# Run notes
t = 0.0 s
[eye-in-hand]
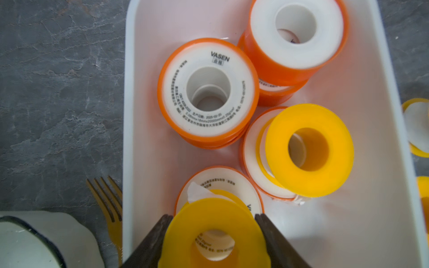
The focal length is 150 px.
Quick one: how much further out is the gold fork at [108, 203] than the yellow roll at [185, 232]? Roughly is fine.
approx. 0.07 meters
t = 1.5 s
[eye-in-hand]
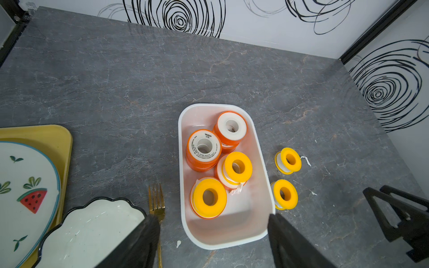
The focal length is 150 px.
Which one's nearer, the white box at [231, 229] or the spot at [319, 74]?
the white box at [231, 229]
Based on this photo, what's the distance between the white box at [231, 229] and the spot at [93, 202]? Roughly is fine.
approx. 0.24 meters
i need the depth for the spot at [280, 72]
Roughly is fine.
approx. 0.54 meters
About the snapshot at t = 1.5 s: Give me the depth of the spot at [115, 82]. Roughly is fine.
approx. 0.37 meters
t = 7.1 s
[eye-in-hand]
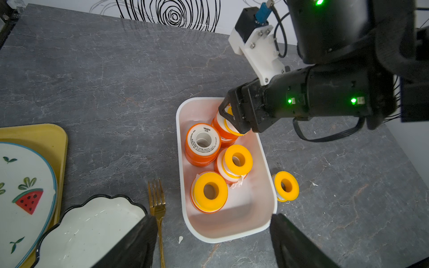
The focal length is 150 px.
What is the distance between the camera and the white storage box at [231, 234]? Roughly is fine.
approx. 0.23 meters
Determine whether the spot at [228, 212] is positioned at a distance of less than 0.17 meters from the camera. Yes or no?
no
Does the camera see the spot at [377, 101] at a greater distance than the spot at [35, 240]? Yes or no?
no
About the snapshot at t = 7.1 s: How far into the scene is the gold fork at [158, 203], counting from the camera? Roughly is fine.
approx. 0.27 meters
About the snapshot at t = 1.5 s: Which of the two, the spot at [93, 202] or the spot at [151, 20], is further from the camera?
the spot at [151, 20]
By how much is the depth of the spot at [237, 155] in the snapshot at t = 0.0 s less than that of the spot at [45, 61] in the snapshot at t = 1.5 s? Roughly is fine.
0.20 meters
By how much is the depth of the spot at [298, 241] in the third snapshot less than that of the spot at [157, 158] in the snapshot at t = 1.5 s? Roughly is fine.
0.25 meters
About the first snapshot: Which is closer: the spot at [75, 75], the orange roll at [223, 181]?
the orange roll at [223, 181]
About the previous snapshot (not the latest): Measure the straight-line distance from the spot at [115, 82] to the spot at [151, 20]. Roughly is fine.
approx. 0.26 meters
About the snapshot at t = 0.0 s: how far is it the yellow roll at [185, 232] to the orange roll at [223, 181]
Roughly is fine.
approx. 0.05 meters
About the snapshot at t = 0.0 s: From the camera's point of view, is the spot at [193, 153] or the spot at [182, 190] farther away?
the spot at [193, 153]
